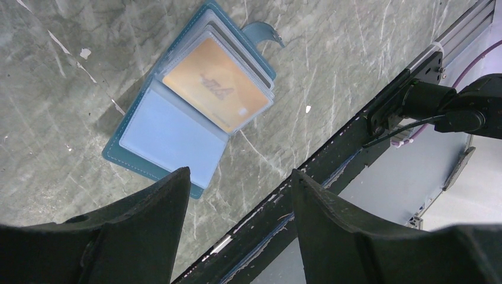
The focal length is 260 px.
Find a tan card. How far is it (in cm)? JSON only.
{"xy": [208, 80], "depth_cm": 21.8}
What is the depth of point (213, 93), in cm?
22.8
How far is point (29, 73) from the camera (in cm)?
17.1
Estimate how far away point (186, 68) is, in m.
0.207
